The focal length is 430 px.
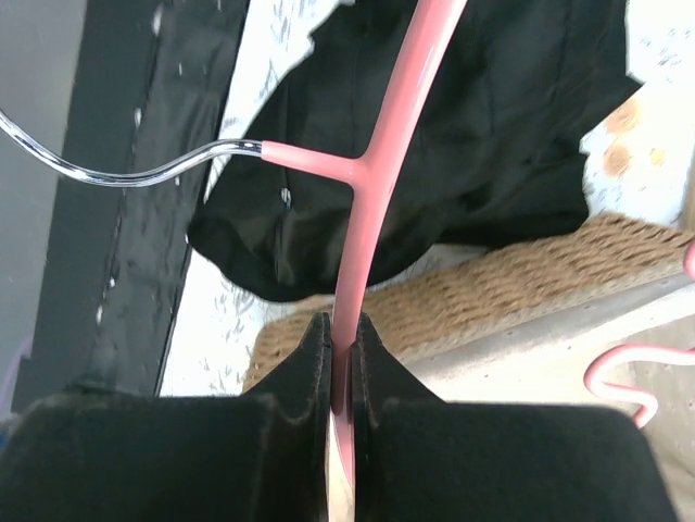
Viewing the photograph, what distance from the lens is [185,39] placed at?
1.130 ft

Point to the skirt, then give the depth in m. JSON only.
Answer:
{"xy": [489, 131], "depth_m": 0.233}

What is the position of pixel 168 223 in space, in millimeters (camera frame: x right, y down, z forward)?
(-161, -38, 381)

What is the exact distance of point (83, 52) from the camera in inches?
13.46

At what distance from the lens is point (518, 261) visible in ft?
1.18

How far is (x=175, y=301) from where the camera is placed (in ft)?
1.31

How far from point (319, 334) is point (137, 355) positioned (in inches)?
14.19

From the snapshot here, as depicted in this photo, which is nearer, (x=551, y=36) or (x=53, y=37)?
(x=551, y=36)

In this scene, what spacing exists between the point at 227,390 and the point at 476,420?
427 millimetres

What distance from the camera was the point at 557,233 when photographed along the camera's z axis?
375mm

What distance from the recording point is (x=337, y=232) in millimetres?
327

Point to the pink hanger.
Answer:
[380, 163]

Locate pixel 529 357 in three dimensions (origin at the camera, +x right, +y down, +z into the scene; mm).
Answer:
(97, 49, 228)

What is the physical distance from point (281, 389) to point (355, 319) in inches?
1.36

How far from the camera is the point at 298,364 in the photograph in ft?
0.31

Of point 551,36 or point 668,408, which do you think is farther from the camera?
point 668,408

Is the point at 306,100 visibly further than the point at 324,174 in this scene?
Yes

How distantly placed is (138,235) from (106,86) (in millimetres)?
126

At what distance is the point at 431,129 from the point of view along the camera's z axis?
244 millimetres
